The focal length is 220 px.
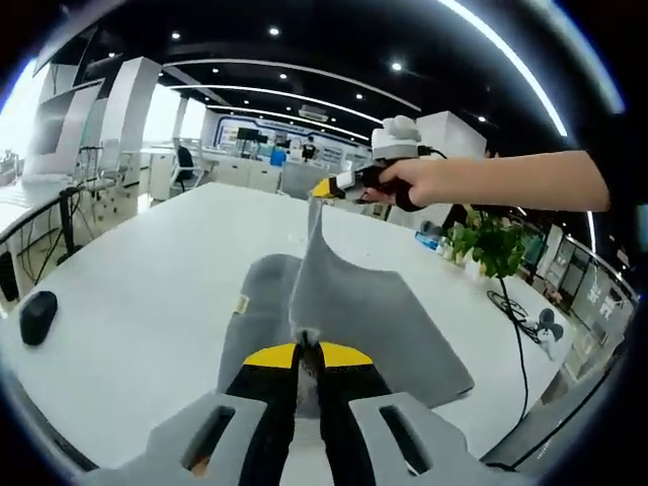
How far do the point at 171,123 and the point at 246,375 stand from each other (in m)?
6.458

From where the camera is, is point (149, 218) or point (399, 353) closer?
point (399, 353)

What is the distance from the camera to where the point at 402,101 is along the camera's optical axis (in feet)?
10.489

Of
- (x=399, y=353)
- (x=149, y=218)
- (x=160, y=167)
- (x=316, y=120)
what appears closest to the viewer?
(x=399, y=353)

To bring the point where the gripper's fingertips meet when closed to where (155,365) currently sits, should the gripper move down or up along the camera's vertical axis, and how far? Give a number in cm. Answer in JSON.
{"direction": "down", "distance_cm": 7.4}

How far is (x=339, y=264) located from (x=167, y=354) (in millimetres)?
407

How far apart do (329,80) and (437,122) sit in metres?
2.267

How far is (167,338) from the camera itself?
0.622ft

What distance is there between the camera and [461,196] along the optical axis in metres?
0.192

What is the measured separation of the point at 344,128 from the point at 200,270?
6230 mm

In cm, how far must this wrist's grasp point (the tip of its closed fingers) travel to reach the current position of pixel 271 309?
19.2

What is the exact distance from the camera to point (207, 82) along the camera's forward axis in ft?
12.923

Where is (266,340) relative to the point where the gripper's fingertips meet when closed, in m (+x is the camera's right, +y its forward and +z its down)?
(-0.059, 0.119, 0.065)

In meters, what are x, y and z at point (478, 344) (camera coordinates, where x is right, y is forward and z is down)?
(0.344, 0.323, 0.208)

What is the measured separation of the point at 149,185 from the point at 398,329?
380.1 cm

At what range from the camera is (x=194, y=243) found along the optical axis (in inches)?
16.07

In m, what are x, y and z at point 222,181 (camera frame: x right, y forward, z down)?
(-1.257, 2.566, -0.867)

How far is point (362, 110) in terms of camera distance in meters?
4.479

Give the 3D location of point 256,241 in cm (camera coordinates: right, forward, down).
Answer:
(-14.6, 50.6, -1.3)

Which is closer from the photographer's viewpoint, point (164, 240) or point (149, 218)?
point (164, 240)

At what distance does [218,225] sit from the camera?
1.733 feet

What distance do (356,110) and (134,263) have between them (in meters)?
5.700

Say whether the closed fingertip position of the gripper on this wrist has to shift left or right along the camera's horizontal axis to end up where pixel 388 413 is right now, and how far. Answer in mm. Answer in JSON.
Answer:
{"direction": "right", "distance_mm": 27}

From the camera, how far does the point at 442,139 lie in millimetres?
2720

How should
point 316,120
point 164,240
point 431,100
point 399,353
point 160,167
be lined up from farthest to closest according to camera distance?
point 316,120 > point 431,100 > point 160,167 > point 164,240 > point 399,353

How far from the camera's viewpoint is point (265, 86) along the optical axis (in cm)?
417.2

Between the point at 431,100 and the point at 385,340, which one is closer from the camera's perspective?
the point at 385,340
